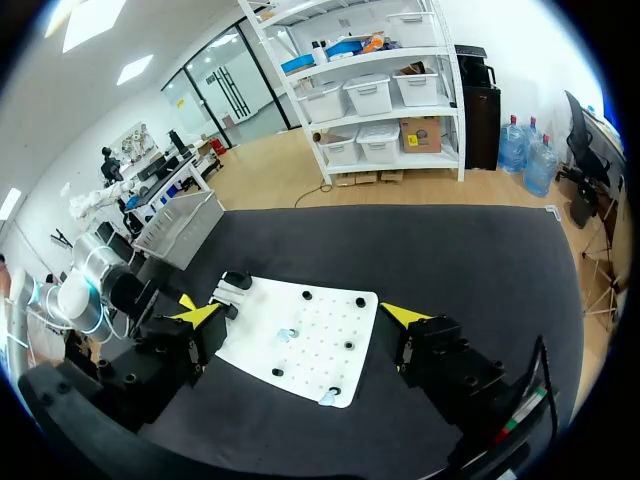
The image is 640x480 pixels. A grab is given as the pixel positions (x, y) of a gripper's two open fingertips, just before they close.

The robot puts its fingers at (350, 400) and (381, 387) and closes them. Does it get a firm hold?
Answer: No

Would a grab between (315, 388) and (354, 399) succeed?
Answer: Yes

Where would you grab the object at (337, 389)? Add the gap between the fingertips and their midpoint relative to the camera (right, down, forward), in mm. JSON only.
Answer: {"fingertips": [[318, 391], [348, 398]], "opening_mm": 37, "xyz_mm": [30, 185, 187]}

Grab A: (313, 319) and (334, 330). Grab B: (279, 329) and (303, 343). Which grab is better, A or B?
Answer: B

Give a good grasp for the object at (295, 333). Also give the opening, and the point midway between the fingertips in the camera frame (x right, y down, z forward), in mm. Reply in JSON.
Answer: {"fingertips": [[286, 317], [293, 357]], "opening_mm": 62, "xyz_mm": [-24, 140, 261]}

